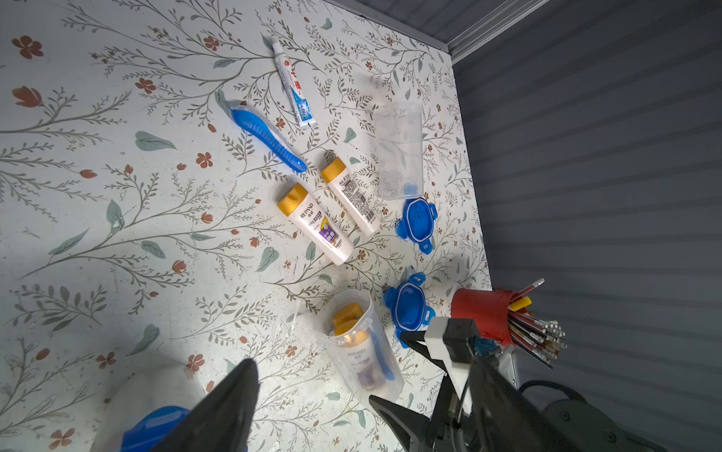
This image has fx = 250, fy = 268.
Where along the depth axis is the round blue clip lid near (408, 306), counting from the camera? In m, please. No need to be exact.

0.46

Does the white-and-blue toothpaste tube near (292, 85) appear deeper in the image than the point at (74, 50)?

yes

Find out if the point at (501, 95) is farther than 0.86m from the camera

no

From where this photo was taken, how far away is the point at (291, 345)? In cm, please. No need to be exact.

32

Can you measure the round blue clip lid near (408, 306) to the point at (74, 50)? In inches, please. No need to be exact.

20

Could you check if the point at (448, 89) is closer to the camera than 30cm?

no

